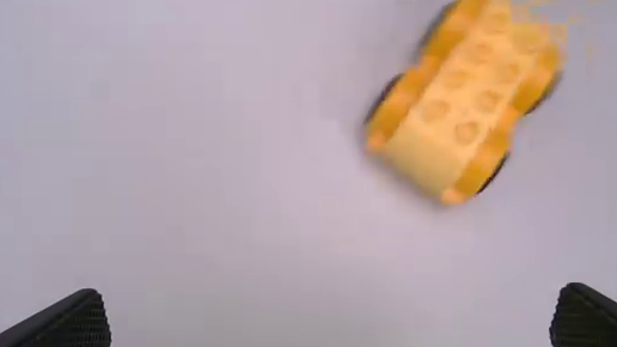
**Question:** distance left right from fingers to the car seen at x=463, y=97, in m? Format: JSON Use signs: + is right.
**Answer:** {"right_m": 0.054}

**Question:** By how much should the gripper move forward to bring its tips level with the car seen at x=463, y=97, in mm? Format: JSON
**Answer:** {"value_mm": 107}

